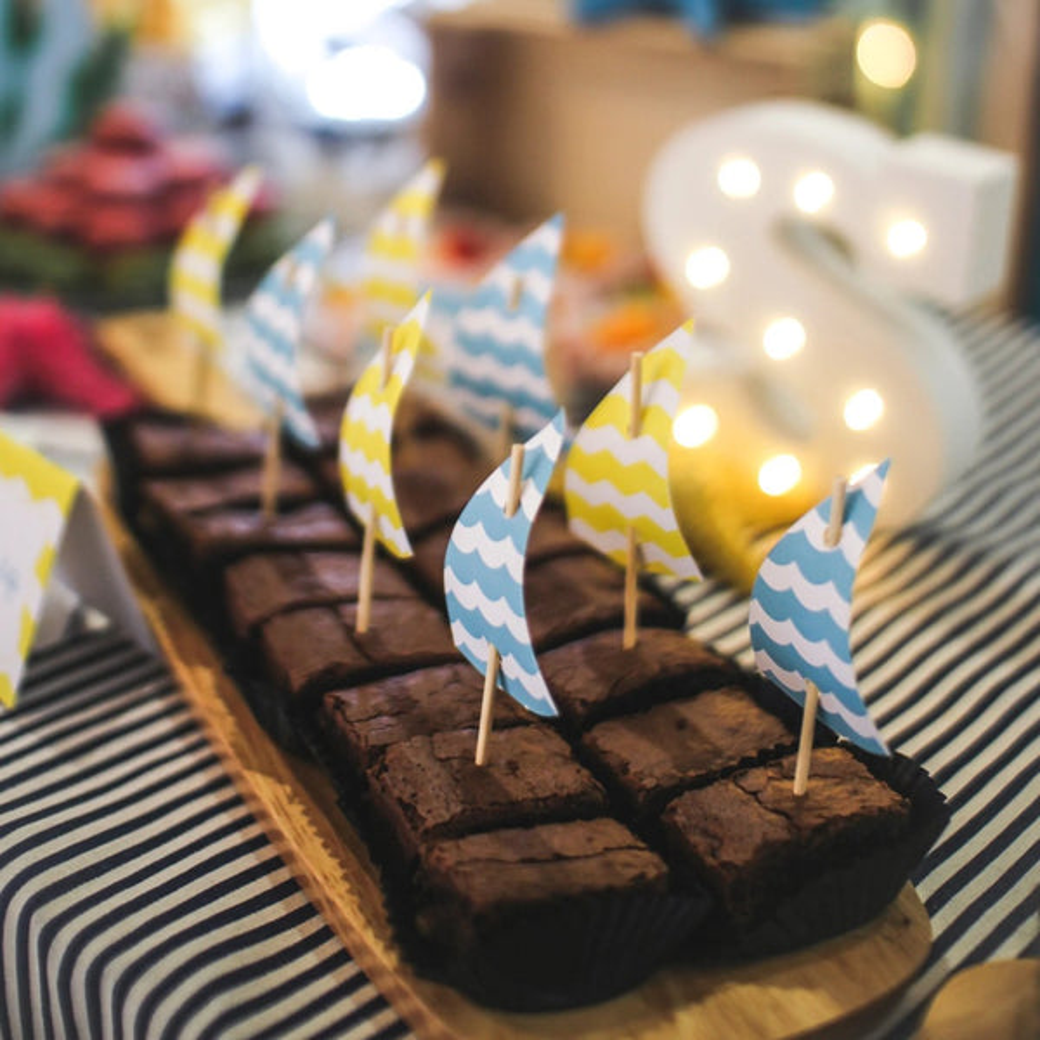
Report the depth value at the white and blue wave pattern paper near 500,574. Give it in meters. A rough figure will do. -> 0.41m, roughly.
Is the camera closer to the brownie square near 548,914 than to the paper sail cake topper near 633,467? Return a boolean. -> True
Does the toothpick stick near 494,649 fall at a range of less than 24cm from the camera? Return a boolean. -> False
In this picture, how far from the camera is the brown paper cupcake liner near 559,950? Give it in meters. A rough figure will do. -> 0.38m or so.
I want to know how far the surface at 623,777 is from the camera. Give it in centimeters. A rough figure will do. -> The surface at 623,777 sits about 42cm away.
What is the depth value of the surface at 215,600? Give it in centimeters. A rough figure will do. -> 51cm or so.
